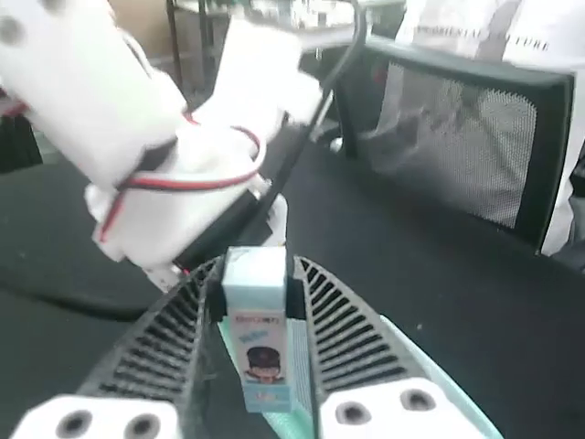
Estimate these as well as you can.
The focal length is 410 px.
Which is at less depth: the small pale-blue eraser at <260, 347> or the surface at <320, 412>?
the surface at <320, 412>
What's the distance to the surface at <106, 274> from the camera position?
40.9 cm
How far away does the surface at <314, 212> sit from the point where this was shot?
51.8 cm
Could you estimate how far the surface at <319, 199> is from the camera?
54.3 cm
